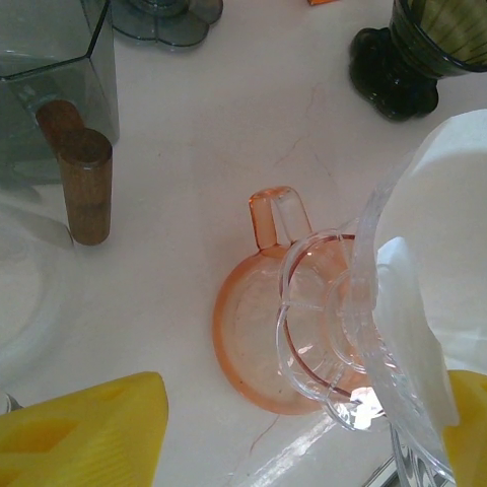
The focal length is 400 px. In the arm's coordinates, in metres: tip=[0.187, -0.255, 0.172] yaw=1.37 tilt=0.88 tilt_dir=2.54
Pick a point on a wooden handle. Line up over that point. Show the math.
Wooden handle: pixel (82, 149)
Where the gripper would land: (188, 388)
Gap right in the image ≈ -0.063 m
Gap up in the image ≈ 0.087 m
Image right, in the arm's axes = (cos(yaw), sin(yaw)) = (cos(1.37), sin(1.37)) = (0.199, 0.980)
Image up, in the arm's axes = (-sin(yaw), cos(yaw)) = (-0.980, 0.199)
Move = gap right · image right + gap up · image up = -0.063 · (0.199, 0.980) + 0.087 · (-0.980, 0.199) = (-0.098, -0.044) m
Target = tip + move = (0.187, -0.255) + (-0.098, -0.044) = (0.089, -0.299) m
Length of the move = √((-0.098)² + (-0.044)²) = 0.107 m
Lined up before the move (within 0.02 m)? 0.107 ≥ 0.02, so no
